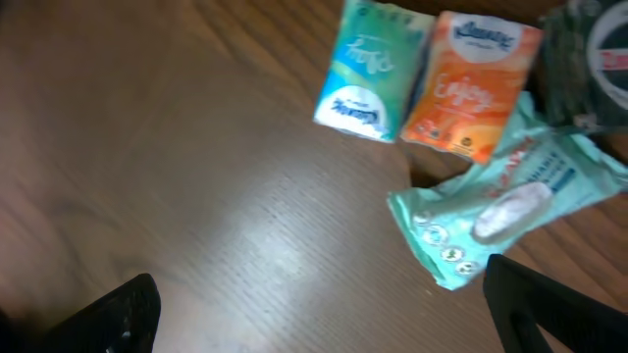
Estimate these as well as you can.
(1) How far are the tips of the gripper jaws from the twin tissue pack at (422, 83), in centimeters? Roughly is fine. Return JSON.
Solution: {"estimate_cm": 13}
(2) fingertips—the teal wipes pack at (510, 205) distance, in centimeters? Roughly is fine. Return JSON.
Solution: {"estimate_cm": 13}
